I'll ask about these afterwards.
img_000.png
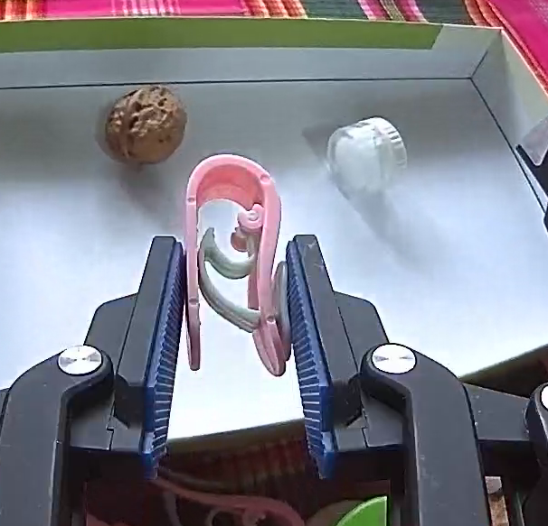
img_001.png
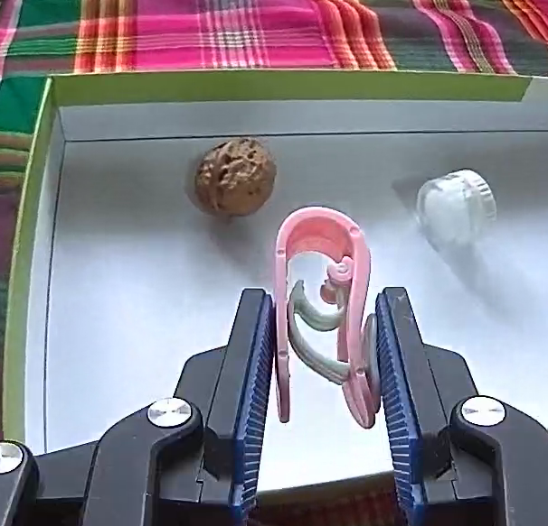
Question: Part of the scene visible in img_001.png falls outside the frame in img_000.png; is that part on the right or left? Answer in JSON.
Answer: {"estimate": "left"}

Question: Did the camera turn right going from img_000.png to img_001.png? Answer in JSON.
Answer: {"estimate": "no"}

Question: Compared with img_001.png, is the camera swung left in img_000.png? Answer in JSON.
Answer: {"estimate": "no"}

